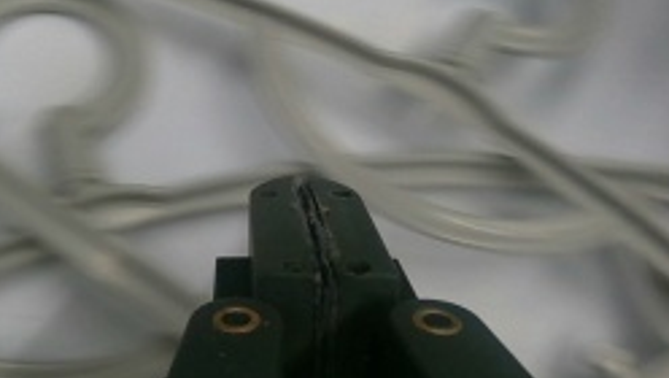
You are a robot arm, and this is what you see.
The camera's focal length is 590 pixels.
> Let me know the depth of the spot at <41, 147>. (in centimetres)
around 16.6 cm
> Could you tell me how far apart the spot at <106, 133> and the spot at <516, 25> really are? (in centimetres)
around 15.9 cm
> Who's farther from the camera here, the spot at <300, 112> or the spot at <516, 25>?
the spot at <516, 25>
